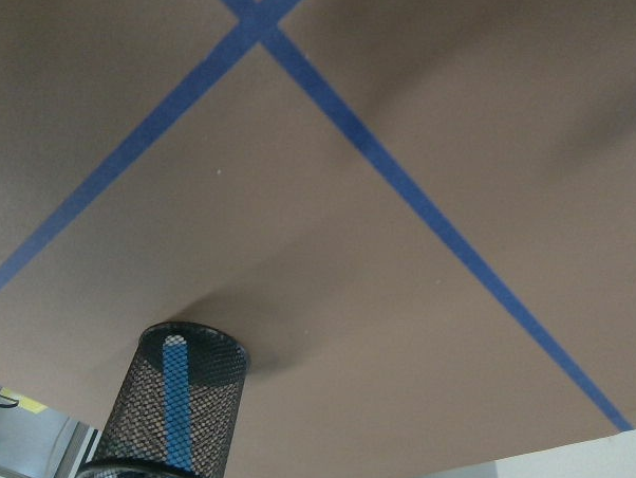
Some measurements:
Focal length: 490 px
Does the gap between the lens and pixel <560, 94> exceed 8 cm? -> Yep
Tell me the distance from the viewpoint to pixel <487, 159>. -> 22.1 cm
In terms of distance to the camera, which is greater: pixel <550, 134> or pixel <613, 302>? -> Pixel <613, 302>
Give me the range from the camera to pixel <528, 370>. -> 33.9 cm
